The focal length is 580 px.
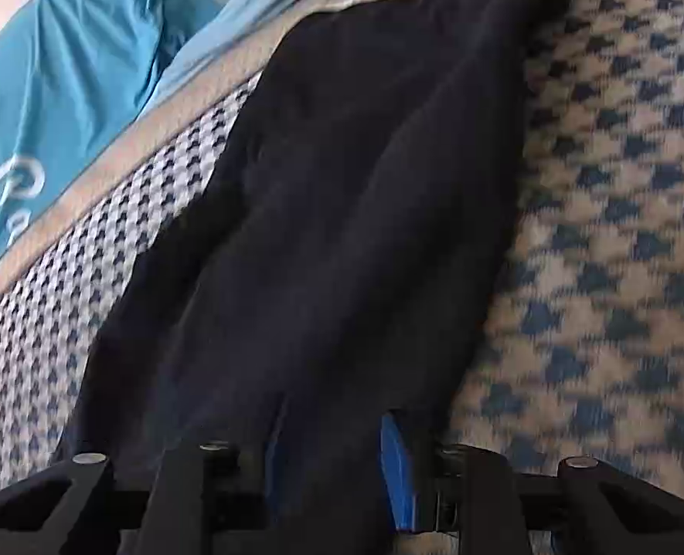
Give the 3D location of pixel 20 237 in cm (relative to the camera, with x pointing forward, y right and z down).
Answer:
(49.9, -31.3, -4.0)

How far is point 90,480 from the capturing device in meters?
0.08

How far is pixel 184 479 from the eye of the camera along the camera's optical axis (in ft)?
0.27

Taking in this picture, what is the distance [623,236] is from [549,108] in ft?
0.28

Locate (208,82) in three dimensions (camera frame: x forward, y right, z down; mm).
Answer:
(435, -107, -156)

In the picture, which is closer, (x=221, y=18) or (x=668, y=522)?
(x=668, y=522)

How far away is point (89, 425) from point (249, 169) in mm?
162

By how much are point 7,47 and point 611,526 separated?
561 millimetres

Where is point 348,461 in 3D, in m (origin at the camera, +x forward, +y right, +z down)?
(0.198, 0.002, 0.065)

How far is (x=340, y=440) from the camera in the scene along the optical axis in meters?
0.20

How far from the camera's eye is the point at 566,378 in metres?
0.18

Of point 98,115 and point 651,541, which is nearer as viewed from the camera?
point 651,541

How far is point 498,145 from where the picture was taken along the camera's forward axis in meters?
0.22

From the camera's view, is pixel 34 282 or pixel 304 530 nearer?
pixel 304 530

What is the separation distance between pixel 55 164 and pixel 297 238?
0.35 m

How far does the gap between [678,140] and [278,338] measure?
18.7 cm

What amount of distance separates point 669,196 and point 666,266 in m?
0.03

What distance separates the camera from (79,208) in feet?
1.57

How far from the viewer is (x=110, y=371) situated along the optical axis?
0.29 metres

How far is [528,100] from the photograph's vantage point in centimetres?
26.0

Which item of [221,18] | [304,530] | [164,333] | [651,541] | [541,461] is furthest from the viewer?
[221,18]

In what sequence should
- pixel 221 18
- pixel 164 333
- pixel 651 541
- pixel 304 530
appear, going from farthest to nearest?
pixel 221 18, pixel 164 333, pixel 304 530, pixel 651 541

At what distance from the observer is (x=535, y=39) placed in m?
0.28
